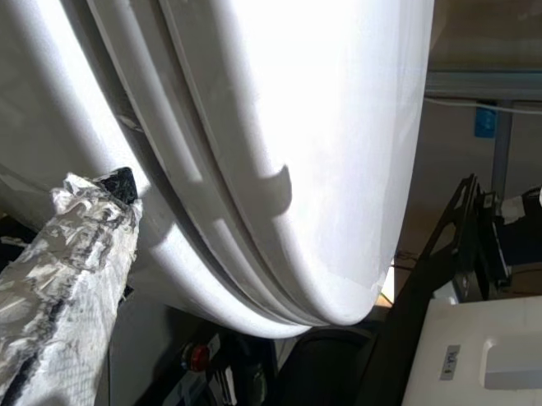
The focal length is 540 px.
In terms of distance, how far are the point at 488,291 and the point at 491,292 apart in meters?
0.012

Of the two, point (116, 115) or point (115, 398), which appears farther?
point (115, 398)

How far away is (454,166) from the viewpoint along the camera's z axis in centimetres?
142.8

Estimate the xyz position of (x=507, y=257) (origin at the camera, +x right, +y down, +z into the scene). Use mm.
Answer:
(303, 70, 665)

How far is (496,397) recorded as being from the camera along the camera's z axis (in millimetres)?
364

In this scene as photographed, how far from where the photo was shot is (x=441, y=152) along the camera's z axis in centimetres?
143.0

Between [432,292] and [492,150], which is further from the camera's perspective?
[492,150]

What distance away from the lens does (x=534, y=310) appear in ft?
1.450

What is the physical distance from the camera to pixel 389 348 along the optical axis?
1.487 ft

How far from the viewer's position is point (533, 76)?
4.084 ft

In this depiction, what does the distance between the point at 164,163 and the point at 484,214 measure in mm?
610

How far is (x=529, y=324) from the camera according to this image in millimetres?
429

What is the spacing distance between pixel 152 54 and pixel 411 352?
38.5cm

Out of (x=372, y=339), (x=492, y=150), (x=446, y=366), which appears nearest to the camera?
(x=446, y=366)

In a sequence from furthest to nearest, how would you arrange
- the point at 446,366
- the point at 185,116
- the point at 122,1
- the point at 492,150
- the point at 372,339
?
the point at 492,150, the point at 372,339, the point at 446,366, the point at 185,116, the point at 122,1

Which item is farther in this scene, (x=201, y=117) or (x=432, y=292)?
(x=432, y=292)

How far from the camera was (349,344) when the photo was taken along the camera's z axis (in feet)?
1.667

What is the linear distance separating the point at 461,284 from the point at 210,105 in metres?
0.478

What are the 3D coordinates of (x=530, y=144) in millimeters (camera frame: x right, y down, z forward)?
(654, -147, 1308)

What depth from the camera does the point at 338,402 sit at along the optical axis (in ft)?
1.482

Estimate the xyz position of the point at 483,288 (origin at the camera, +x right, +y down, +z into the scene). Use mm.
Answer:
(254, 103, 623)

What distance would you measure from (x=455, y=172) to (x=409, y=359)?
42.76 inches

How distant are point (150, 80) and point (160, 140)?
0.019m
